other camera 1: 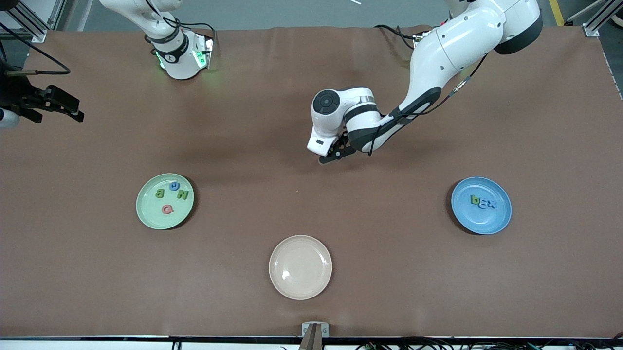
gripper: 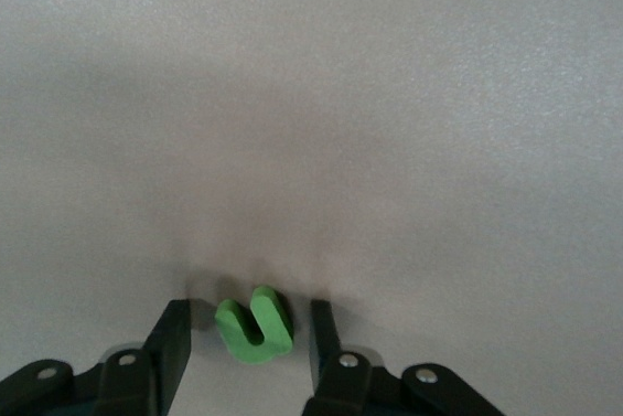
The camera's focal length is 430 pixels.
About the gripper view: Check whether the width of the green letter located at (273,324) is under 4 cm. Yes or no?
yes
